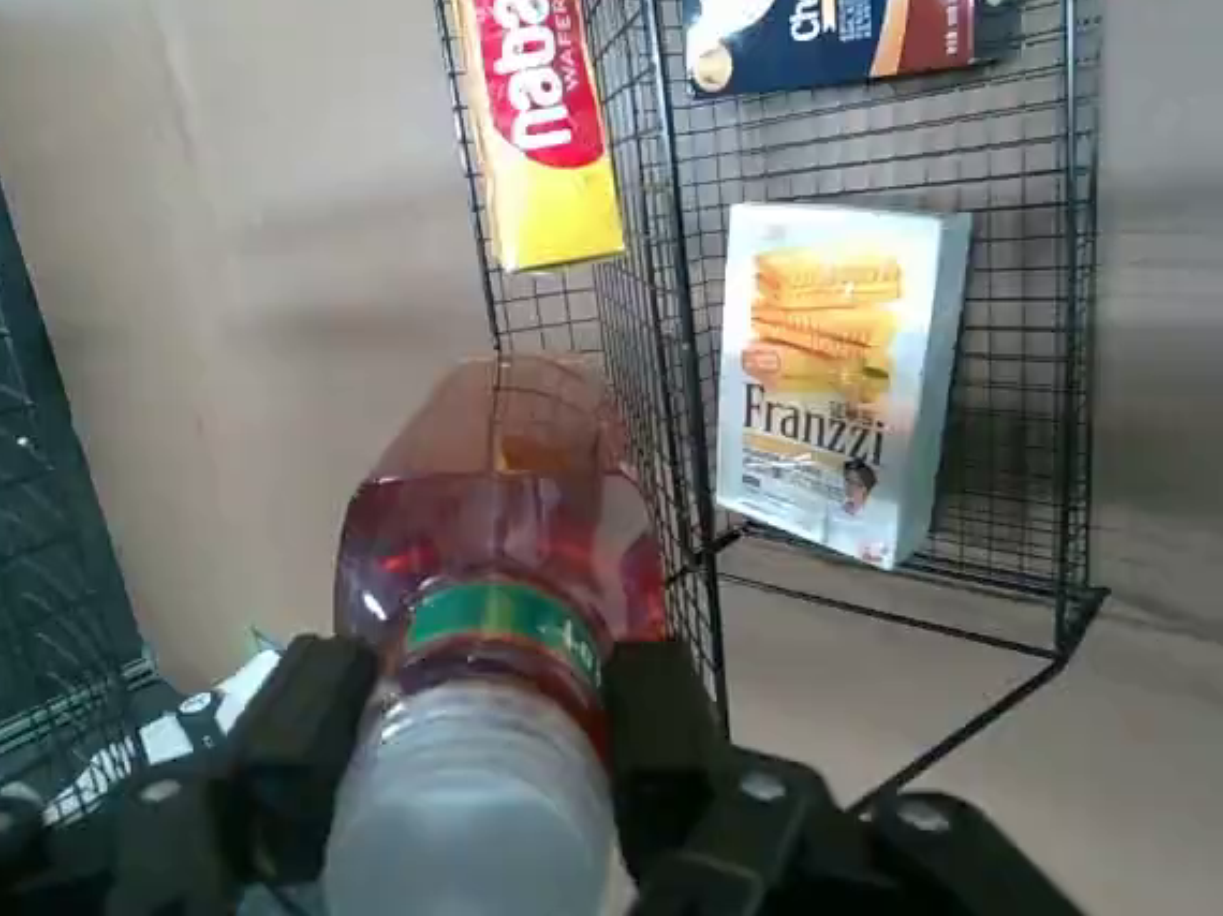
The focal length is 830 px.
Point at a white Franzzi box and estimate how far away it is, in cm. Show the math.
Pixel: (844, 294)
Opposite edges: (822, 542), (851, 209)
Size in pixels = √((851 − 822)² + (542 − 209)²) = 334 px
Real size ≈ 15.3 cm
Depth = focal length × real size / size in pixels = 830 × 15.3 / 334 = 38.0 cm
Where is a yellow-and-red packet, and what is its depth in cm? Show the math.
Pixel: (528, 80)
Opposite edges: (467, 81), (589, 59)
Size in pixels = √((589 − 467)² + (81 − 59)²) = 124 px
Real size ≈ 3.5 cm
Depth = focal length × real size / size in pixels = 830 × 3.5 / 124 = 23.4 cm
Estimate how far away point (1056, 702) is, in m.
0.39
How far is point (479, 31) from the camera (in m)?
0.22
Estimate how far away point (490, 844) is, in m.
0.10
